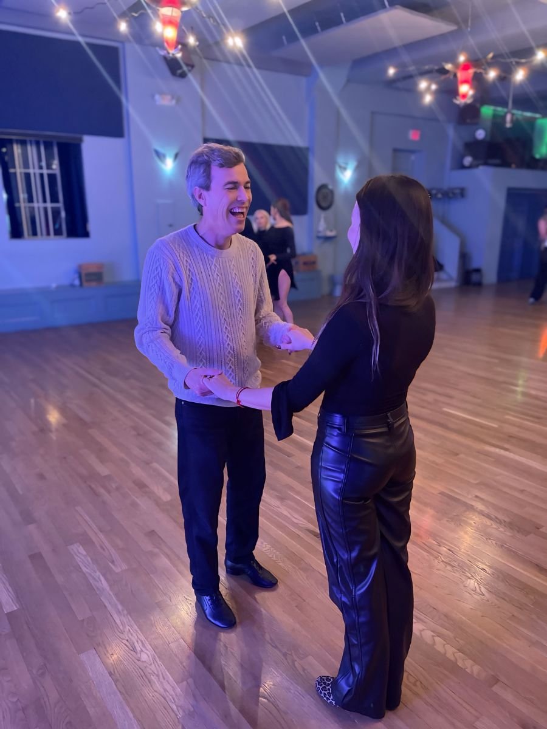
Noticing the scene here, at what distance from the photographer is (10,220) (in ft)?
22.9

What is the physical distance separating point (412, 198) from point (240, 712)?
151cm

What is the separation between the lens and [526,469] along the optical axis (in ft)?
10.2

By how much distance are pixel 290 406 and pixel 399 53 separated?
28.5 feet

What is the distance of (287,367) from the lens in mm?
5160

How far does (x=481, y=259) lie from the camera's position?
1144 centimetres

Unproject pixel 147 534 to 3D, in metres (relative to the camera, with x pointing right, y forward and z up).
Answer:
(-0.58, 2.49, -0.79)

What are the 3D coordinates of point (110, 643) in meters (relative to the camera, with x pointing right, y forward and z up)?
(-0.57, 1.86, -0.97)

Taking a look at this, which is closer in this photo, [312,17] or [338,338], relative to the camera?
[338,338]

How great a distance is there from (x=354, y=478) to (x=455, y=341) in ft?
17.8

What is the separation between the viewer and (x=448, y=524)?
256 cm

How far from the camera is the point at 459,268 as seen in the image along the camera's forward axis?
37.7ft

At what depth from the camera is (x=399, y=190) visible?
1.17 metres

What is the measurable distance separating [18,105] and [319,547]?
22.2ft

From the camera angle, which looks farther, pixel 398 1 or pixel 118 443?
pixel 398 1

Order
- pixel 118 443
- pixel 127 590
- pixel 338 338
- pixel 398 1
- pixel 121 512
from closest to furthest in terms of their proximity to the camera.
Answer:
pixel 338 338, pixel 127 590, pixel 121 512, pixel 118 443, pixel 398 1

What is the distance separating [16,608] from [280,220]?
14.8 ft

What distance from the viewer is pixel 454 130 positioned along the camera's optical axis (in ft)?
37.4

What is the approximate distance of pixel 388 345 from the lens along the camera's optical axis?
122 centimetres

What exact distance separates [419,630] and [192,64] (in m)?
7.90

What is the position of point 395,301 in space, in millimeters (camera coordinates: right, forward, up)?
(275, 1212, 143)

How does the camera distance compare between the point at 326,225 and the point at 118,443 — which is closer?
the point at 118,443

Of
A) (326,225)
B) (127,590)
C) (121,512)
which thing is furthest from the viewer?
(326,225)
